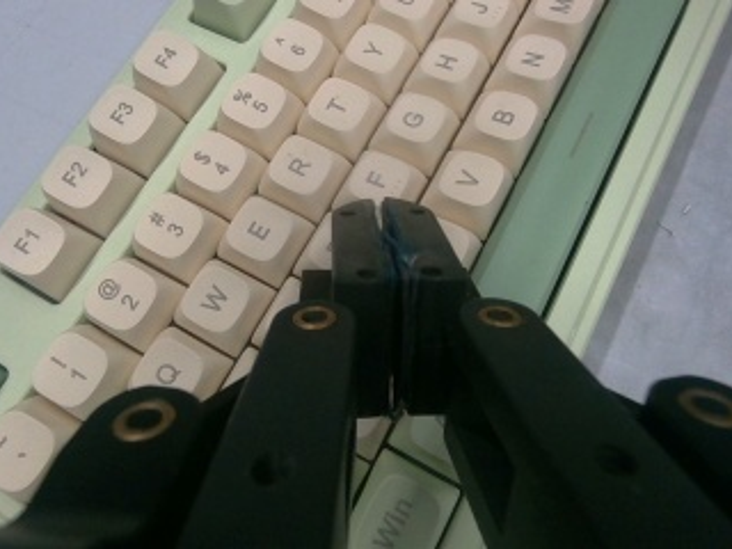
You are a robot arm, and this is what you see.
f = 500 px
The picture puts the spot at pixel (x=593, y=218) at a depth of 11.8 centimetres.
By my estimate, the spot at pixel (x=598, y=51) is 12.5 centimetres from the camera.
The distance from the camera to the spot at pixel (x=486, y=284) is 10.9 centimetres.
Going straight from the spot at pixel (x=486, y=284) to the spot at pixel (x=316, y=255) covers 3.8 centimetres.
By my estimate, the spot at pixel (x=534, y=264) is 10.9 centimetres from the camera.
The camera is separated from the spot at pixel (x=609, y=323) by 13.0 centimetres.
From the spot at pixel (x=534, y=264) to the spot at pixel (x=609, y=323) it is 3.7 centimetres.
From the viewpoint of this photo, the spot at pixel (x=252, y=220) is 11.6 centimetres away.
